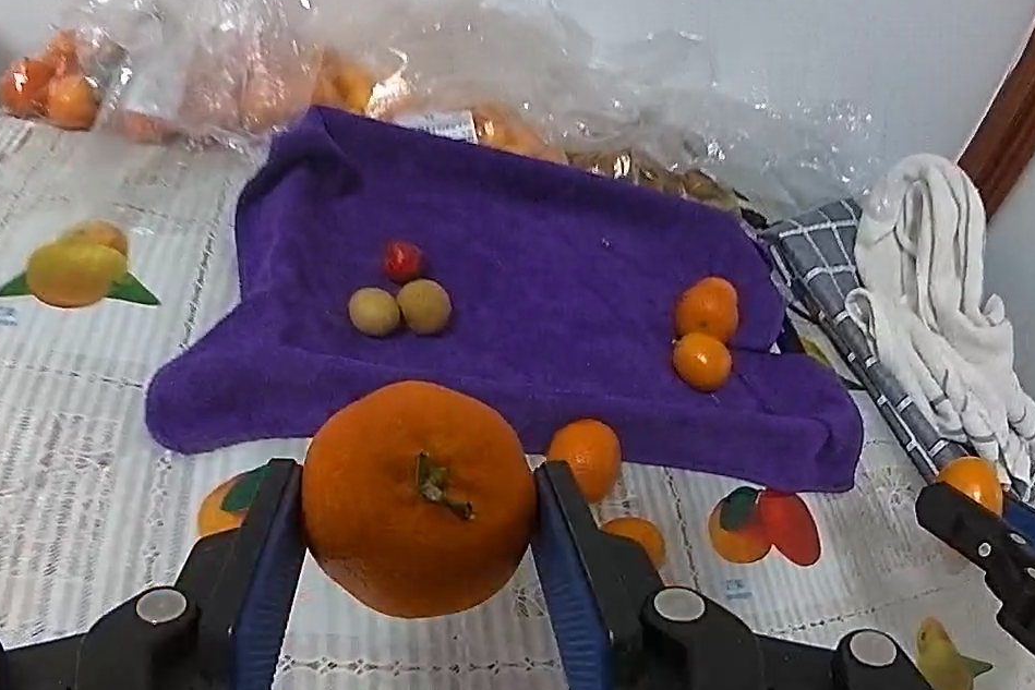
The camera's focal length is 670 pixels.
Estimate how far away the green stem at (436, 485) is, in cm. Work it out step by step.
Real size ≈ 1.2 cm
Edge pixels: (415, 469), (474, 514)
Size in pixels = sqrt((474 - 415)^2 + (514 - 469)^2) = 74 px
Depth = focal length * real size / size in pixels = 670 * 1.2 / 74 = 10.9 cm
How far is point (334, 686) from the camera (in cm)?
21.5
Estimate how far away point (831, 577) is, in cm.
30.1
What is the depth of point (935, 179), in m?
0.423
